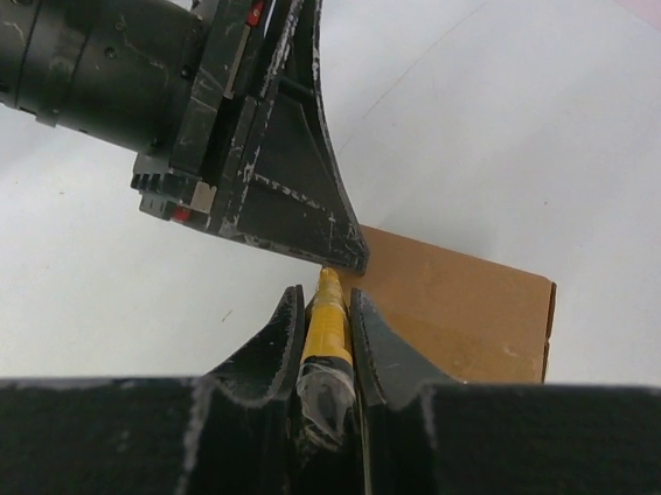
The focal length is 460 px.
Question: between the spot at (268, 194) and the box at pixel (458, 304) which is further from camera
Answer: the box at pixel (458, 304)

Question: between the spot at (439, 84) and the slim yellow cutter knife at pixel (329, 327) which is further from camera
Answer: the spot at (439, 84)

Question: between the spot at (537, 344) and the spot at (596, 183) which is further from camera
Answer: the spot at (596, 183)

